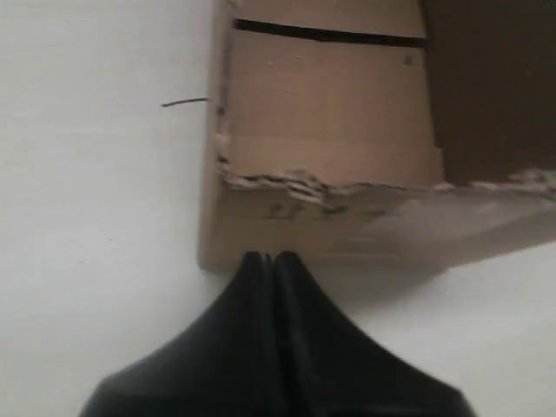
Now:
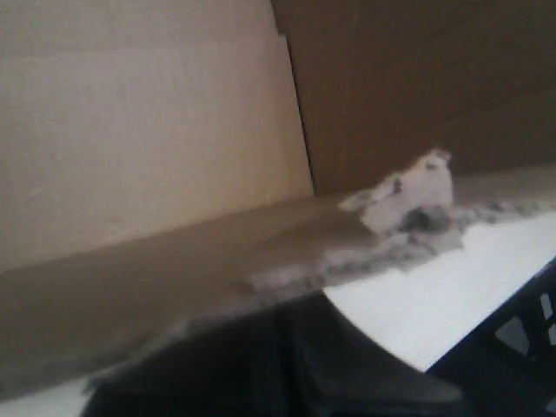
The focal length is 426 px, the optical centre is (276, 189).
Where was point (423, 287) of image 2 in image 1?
[547, 368]
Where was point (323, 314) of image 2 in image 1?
on the gripper
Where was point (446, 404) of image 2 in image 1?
on the gripper
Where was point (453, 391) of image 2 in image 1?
on the gripper
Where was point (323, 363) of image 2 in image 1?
on the gripper
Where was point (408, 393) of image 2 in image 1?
on the gripper
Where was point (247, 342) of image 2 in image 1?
on the gripper
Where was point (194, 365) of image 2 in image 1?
on the gripper
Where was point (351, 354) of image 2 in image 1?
on the gripper
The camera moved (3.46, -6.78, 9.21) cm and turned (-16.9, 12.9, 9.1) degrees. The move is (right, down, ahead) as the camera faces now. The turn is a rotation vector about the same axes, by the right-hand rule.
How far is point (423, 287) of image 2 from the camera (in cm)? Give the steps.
Match in image 1: (547, 368)
Lens distortion: small
Corrected for the turn = (547, 368) rotated by (16.9, -12.9, -9.1) degrees = (427, 192)
Shift in y = 192 - 287 = -95 px
Pixels from centre = 192 - 189 = 3 px
Depth = (focal length * move down - pixels from centre * move ahead) / shift = (426 * (-6.78) - 3 * 9.21) / (-95) = (-2888.28 - 27.63) / (-95) = -2915.91 / (-95) = 30.7 cm
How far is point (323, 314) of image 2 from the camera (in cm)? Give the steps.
Match in image 1: it moves with the camera, so can't triangulate
Depth by eye ≈ 8.1 cm
